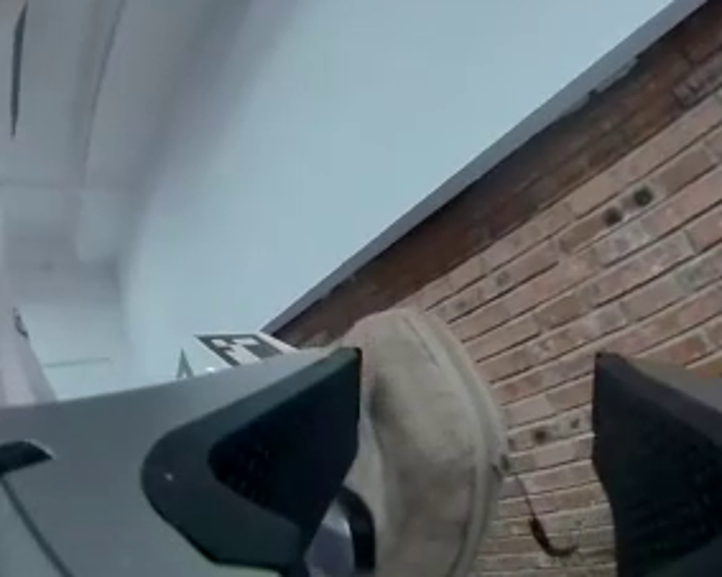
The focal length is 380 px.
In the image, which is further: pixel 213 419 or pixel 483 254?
pixel 483 254

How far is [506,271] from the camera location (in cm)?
84.8

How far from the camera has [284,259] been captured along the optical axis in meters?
1.324

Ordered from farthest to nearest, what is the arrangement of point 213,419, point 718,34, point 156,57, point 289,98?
1. point 156,57
2. point 289,98
3. point 718,34
4. point 213,419

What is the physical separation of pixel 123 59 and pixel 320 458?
254.6 cm

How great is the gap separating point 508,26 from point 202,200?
1.651 metres

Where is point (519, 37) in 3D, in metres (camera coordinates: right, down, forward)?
(0.284, -0.470, 0.578)

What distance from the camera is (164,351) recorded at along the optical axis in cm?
275.3

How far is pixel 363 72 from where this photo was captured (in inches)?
36.35

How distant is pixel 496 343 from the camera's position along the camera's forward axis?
0.906m

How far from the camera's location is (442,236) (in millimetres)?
973

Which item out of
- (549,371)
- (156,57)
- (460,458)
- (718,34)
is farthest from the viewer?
(156,57)

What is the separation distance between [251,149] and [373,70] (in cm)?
70.1

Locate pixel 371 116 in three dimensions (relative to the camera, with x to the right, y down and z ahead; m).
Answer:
(0.011, -0.429, 0.920)

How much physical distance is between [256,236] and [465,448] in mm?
1425

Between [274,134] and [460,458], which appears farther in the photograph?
[274,134]

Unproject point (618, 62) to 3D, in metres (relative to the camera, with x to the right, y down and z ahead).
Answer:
(0.447, -0.385, 0.494)

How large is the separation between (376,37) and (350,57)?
0.110 meters

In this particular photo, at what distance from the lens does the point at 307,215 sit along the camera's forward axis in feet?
3.899

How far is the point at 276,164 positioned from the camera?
4.265 feet

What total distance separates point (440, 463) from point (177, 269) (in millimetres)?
2411

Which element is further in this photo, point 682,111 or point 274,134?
point 274,134

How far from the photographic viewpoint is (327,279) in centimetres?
117.0
